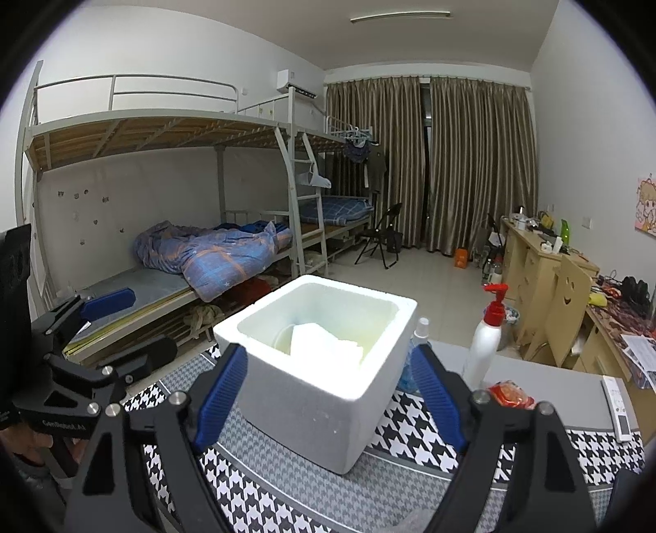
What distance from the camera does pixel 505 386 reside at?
0.307 m

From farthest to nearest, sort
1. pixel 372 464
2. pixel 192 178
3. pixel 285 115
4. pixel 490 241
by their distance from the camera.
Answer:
1. pixel 285 115
2. pixel 490 241
3. pixel 192 178
4. pixel 372 464

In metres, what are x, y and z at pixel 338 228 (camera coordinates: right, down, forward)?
(0.111, -0.594, 2.892)

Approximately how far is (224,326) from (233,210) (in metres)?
2.609

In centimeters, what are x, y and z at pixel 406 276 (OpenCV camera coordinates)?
(85.3, -3.8, 268.1)

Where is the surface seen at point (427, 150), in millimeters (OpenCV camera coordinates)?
(1431, -1886, 3107)

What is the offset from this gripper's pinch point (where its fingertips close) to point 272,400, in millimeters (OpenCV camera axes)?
(-56, 81, 92)

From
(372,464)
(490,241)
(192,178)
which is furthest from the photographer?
(490,241)

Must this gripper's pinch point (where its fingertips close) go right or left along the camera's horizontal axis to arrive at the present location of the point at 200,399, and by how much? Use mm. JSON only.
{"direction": "left", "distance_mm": 46}

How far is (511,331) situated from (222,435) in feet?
5.788

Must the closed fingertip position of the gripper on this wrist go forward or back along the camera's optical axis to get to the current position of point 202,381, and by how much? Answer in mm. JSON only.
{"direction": "back", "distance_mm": 47}

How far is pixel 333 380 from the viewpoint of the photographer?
18.1 centimetres

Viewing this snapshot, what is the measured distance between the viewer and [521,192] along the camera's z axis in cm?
249.8

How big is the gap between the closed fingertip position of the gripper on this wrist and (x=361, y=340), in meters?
0.212

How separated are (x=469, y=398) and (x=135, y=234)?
91.97 inches

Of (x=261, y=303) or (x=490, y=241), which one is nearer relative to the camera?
(x=261, y=303)

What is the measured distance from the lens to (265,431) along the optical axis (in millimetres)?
273

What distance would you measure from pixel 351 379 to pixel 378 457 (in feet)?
0.538

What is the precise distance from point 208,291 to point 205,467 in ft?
3.933

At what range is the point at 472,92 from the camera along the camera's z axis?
231.8 centimetres

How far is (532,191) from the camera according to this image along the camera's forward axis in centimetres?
238.2

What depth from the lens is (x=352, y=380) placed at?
181mm

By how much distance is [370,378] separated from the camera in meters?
0.181

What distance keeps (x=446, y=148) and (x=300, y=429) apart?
3695 mm

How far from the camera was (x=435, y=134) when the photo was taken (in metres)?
2.853

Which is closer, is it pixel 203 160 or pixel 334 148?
pixel 203 160

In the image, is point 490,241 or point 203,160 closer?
point 203,160
